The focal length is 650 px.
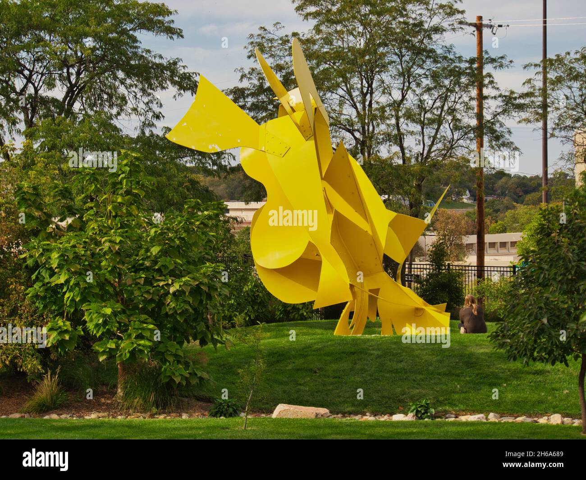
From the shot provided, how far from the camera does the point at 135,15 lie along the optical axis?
837 inches

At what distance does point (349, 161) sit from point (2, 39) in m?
13.6

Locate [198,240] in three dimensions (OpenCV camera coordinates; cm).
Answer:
(-160, 0, 1100)

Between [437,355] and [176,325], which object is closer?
[176,325]

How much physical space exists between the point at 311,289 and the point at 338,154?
259 centimetres

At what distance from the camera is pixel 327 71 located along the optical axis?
20656 millimetres

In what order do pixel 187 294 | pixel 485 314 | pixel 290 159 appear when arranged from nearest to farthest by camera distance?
pixel 187 294 < pixel 290 159 < pixel 485 314

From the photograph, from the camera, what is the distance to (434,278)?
2111cm

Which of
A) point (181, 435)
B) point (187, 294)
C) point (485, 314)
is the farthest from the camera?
point (485, 314)

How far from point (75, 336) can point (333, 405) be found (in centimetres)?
458

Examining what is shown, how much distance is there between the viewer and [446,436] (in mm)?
8281

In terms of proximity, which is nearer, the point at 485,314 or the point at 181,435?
the point at 181,435

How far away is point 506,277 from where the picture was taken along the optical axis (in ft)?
74.9

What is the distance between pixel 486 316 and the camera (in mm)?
21078

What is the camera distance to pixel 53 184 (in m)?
11.2

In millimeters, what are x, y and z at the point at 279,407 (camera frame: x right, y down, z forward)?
(-230, 2806, 10875)

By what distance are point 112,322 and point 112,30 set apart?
1286 cm

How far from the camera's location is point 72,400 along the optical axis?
11234mm

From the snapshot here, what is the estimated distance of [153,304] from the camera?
10.5 metres

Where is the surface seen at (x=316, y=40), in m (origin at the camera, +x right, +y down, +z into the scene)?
(0.79, -6.63, 21.64)

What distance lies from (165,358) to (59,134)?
1022cm

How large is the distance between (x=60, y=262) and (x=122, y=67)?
1265 centimetres
